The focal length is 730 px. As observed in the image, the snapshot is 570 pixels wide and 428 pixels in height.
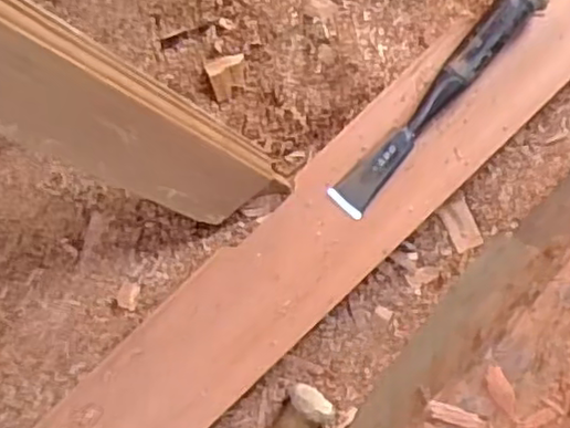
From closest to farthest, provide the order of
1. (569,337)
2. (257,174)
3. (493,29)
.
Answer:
(569,337)
(493,29)
(257,174)

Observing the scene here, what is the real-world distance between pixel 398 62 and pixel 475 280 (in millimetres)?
208

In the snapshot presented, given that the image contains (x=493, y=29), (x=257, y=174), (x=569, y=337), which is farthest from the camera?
(x=257, y=174)

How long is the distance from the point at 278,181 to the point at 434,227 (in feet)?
0.496

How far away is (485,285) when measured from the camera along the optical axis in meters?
0.611

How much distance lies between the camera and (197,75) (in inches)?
26.32

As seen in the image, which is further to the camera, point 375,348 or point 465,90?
point 375,348

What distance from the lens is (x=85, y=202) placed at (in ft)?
2.122

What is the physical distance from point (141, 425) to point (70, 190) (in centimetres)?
21.0

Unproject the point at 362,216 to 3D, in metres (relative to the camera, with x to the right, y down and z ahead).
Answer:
(0.067, 0.002, 0.632)

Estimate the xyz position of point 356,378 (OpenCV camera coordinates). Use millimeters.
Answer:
(67, 155, 690)

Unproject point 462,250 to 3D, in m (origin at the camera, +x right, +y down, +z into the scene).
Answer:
(0.164, 0.034, 0.677)

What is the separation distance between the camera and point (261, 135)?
2.272 feet

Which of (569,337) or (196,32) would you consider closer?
(569,337)

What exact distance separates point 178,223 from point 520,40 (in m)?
0.342

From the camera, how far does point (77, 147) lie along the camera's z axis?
0.526 m

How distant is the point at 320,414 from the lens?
0.647m

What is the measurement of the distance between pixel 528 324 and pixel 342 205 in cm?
20.7

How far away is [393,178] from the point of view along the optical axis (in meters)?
0.627

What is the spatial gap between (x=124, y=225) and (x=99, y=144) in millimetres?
141

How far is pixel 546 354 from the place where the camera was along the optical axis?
0.473m

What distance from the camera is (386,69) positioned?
0.665 meters

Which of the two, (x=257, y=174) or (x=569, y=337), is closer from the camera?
(x=569, y=337)
